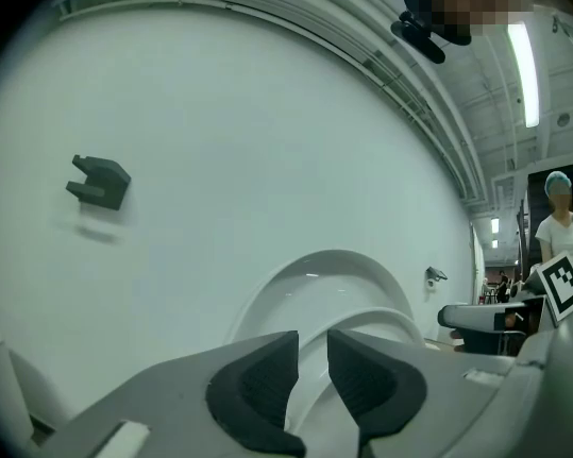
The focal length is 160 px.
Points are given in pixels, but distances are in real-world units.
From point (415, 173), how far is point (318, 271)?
1.317m

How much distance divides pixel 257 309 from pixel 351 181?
0.663 meters

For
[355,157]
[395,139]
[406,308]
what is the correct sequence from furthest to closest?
[395,139] → [355,157] → [406,308]

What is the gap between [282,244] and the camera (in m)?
0.490

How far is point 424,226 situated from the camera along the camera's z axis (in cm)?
91.6

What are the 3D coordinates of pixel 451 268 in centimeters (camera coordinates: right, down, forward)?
(164.6, 35.9, 109.6)

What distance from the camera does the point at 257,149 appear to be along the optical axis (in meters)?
0.523

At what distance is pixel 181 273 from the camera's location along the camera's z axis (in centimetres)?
37.1

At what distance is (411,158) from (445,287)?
118.6cm

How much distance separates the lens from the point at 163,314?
326 millimetres

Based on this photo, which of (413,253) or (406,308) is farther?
(413,253)

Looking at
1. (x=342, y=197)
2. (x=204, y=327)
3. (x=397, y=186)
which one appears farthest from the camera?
(x=397, y=186)

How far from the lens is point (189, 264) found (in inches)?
15.15

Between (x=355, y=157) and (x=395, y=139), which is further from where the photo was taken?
(x=395, y=139)

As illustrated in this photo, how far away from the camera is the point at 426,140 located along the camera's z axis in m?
1.356

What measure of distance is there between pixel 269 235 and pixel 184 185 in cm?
28.3

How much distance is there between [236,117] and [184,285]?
1.845ft

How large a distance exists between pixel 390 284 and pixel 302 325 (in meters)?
0.184

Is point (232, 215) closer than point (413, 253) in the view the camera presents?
Yes

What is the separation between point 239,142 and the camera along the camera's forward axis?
0.503 metres

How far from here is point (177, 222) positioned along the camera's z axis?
0.394 metres

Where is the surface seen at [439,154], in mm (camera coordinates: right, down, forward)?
(1898, -1022, 1440)

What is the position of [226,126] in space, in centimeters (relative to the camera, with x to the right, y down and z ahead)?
(-20.6, -34.6, 49.6)
